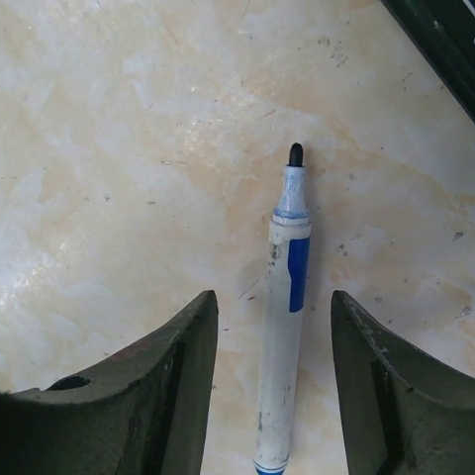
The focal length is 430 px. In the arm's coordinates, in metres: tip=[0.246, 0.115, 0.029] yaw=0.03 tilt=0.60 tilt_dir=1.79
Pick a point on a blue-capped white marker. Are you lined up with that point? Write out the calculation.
Blue-capped white marker: pixel (290, 228)
Spot straight below the gripper: (276, 293)
Gap right in the picture ≈ 0.005 m
Gap up in the picture ≈ 0.025 m
Picture right, in the arm's axes = (cos(yaw), sin(yaw)) = (cos(0.03), sin(0.03)) = (1.000, 0.030)
Picture up, in the arm's axes = (-sin(yaw), cos(yaw)) = (-0.030, 1.000)
Move = gap right × picture right + gap up × picture up = 0.005 × (1.000, 0.030) + 0.025 × (-0.030, 1.000) = (0.004, 0.025) m
Goal = tip + move = (0.246, 0.115) + (0.004, 0.025) = (0.250, 0.140) m
Distance to move = √(0.004² + 0.025²) = 0.025 m
Lined up (within 0.02 m)? 0.025 ≥ 0.02, so no
